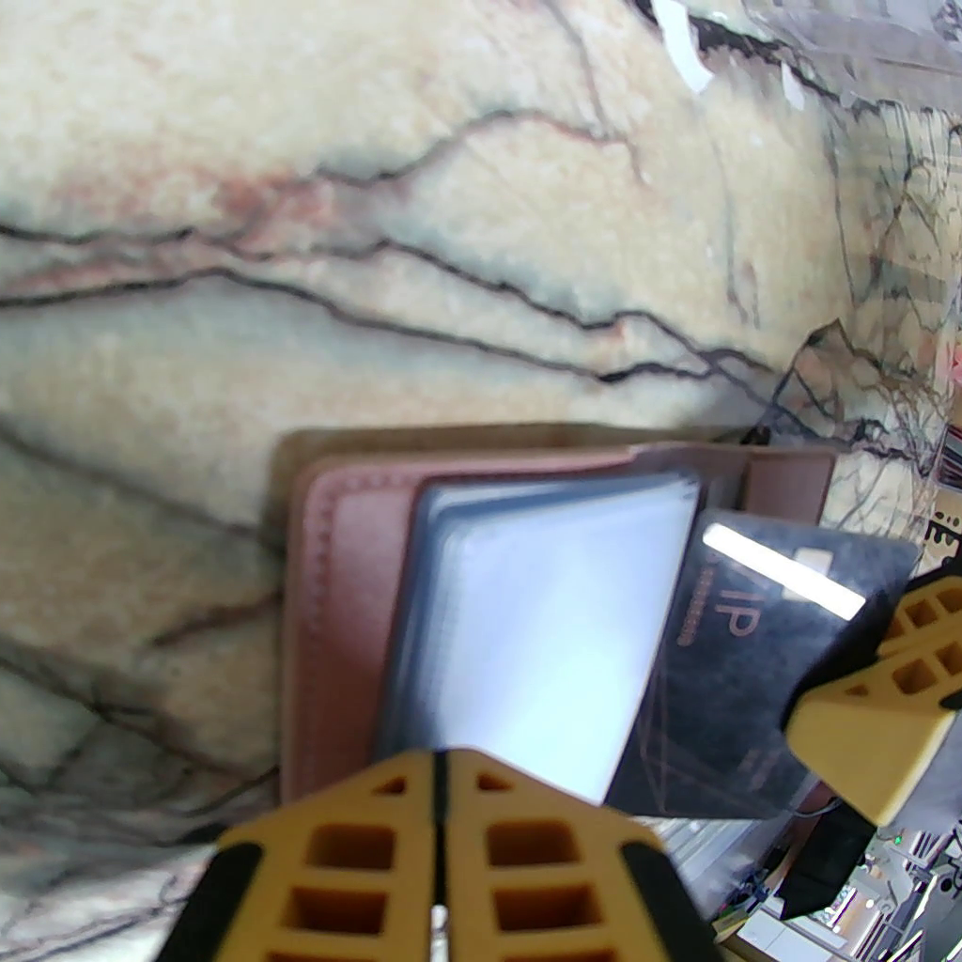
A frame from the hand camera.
**Question:** Compute the distance between the fingertips and the black card located at (769, 649).
[A] 77 mm
[B] 129 mm
[C] 45 mm
**Answer:** [A] 77 mm

